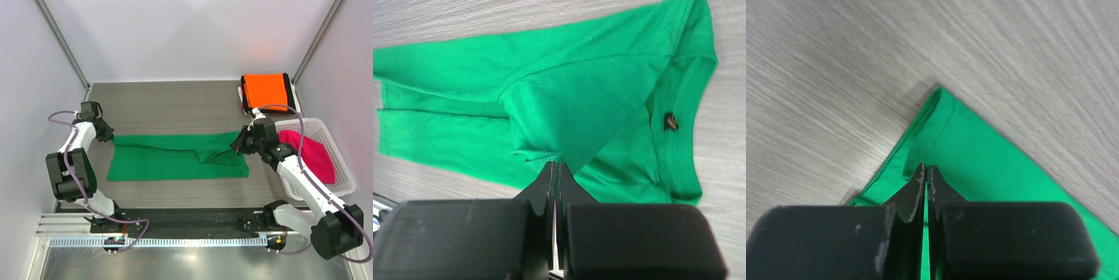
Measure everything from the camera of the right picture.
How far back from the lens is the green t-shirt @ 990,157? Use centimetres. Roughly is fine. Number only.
23
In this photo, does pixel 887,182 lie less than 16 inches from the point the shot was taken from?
Yep
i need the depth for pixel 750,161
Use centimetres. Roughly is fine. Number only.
18
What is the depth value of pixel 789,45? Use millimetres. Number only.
157
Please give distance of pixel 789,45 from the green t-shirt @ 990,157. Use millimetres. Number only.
194
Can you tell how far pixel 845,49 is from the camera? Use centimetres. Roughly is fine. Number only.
17
